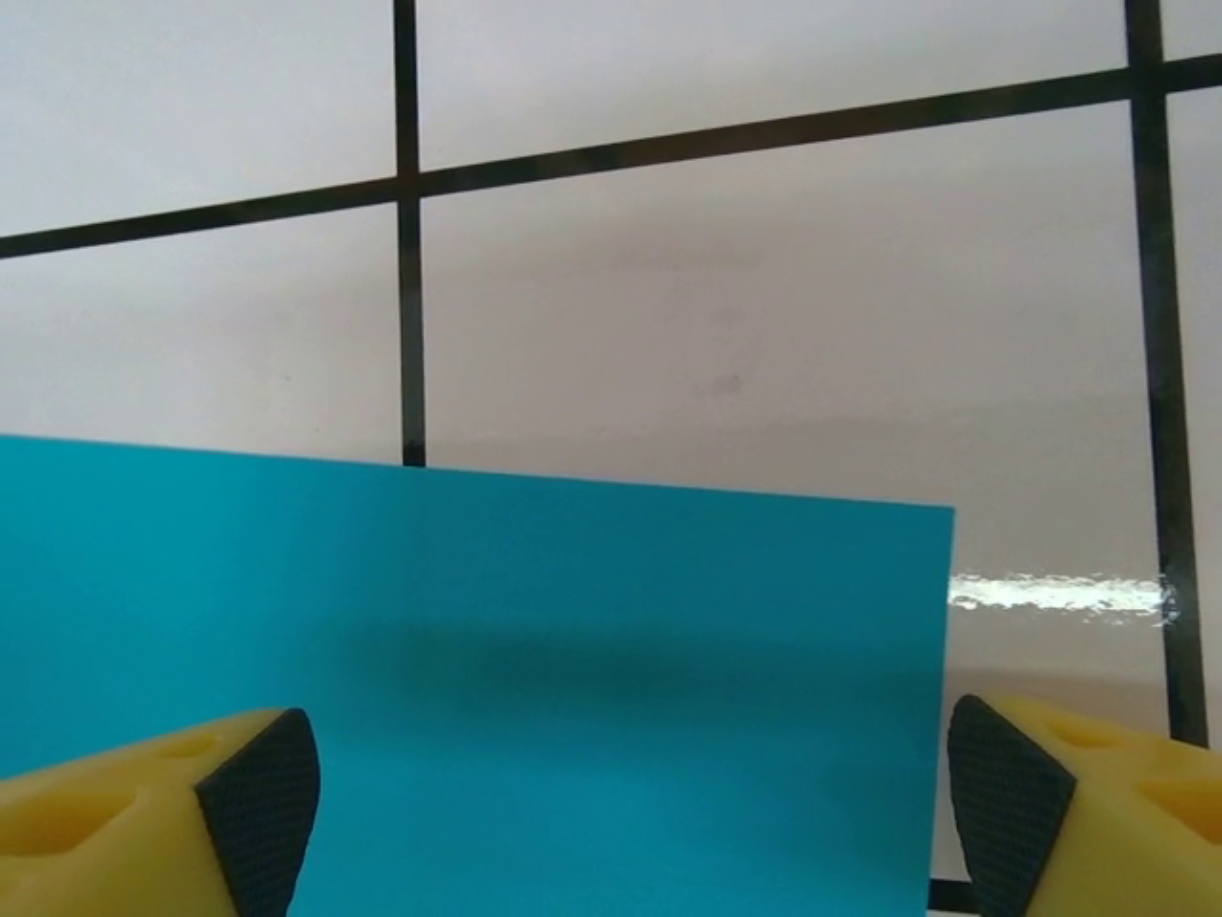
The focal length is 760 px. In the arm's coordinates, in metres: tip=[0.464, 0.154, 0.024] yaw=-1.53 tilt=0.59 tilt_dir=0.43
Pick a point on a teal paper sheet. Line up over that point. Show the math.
Teal paper sheet: pixel (592, 698)
Spot straight below the gripper: (646, 723)
Offset right in the image ~ -0.008 m
Offset up in the image ~ 0.003 m
Image right, in the arm's axes = (cos(yaw), sin(yaw)) = (cos(-1.53), sin(-1.53)) = (0.041, -0.999)
Image up, in the arm's axes = (-sin(yaw), cos(yaw)) = (0.999, 0.041)
Move = offset right * image right + offset up * image up = -0.008 * (0.041, -0.999) + 0.003 * (0.999, 0.041) = (0.003, 0.008) m
Target = tip + move = (0.464, 0.154) + (0.003, 0.008) = (0.467, 0.162) m
Length of the move = sqrt(0.003**2 + 0.008**2) = 0.009 m
Already lined up (within 0.02 m)? 0.009 < 0.02, so yes
